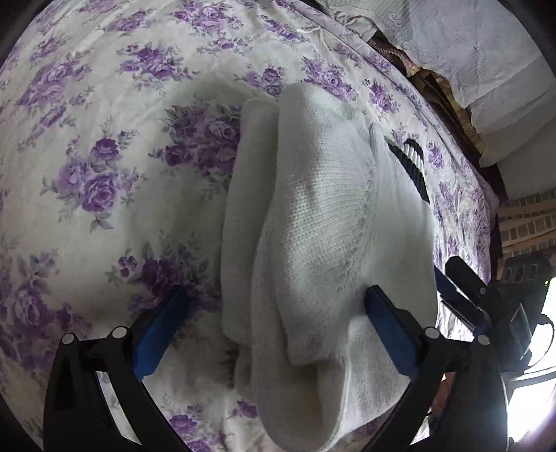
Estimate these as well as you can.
**Question:** I want to know how far pixel (x=227, y=320) is from the camera.
a. 15.7 inches b. 9.9 inches c. 6.3 inches d. 4.0 inches
**Answer:** d

**Question:** what is distance of pixel (x=105, y=271) to the camera
a. 3.1 inches b. 1.4 inches
**Answer:** a

**Question:** Looking at this photo, is pixel (x=352, y=128) farther from the camera than pixel (x=182, y=338)?
a. Yes b. No
**Answer:** a

**Question:** Does pixel (x=351, y=251) appear closer to the camera than pixel (x=198, y=107) in this picture?
a. No b. Yes
**Answer:** b

**Question:** Report the point-to-point distance between pixel (x=352, y=128) and pixel (x=351, y=251).
a. 1.5 inches b. 0.3 inches c. 3.2 inches d. 0.7 inches
**Answer:** c

**Question:** Estimate the distance from the camera to pixel (x=270, y=166).
a. 7.0 inches b. 4.3 inches c. 18.6 inches d. 11.4 inches
**Answer:** b

